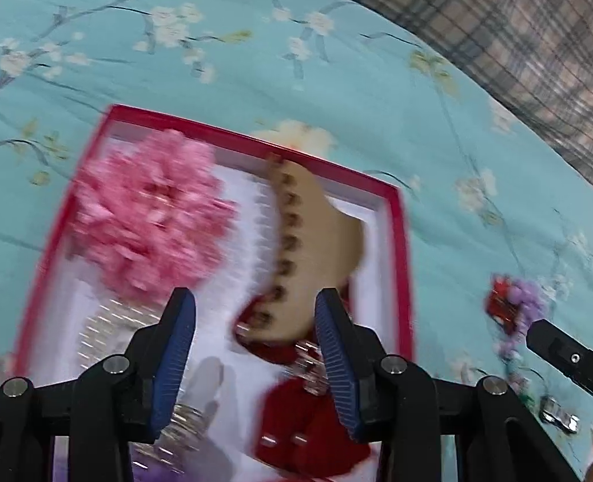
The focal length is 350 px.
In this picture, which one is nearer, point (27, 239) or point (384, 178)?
point (27, 239)

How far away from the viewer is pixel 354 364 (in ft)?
0.28

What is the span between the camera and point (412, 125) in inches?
11.97

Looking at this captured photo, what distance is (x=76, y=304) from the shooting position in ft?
0.52

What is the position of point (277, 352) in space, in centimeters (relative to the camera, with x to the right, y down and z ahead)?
(-0.9, 6.2, 19.1)

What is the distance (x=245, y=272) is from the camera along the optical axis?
208 millimetres

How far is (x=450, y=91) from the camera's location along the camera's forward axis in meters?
0.34

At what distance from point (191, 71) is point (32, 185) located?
0.14 metres

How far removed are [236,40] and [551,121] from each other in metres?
0.50

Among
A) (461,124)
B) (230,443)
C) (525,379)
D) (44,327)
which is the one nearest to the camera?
(44,327)

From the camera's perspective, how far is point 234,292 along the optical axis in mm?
200

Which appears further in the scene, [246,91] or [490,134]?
[490,134]

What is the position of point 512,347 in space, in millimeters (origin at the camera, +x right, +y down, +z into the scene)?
(215, 108, 292)

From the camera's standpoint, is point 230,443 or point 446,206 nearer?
point 230,443

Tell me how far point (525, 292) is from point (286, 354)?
252 mm

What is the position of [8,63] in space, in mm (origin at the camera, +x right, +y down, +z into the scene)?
(-205, -124, 166)

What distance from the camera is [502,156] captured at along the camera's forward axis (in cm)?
36.7

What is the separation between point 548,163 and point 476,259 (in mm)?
260

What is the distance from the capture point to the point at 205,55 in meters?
0.23

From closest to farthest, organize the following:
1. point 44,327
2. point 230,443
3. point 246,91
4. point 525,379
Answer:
point 44,327
point 230,443
point 246,91
point 525,379

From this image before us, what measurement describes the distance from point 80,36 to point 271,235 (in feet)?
0.68

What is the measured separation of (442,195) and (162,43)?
27.5 centimetres

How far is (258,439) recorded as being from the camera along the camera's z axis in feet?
0.55
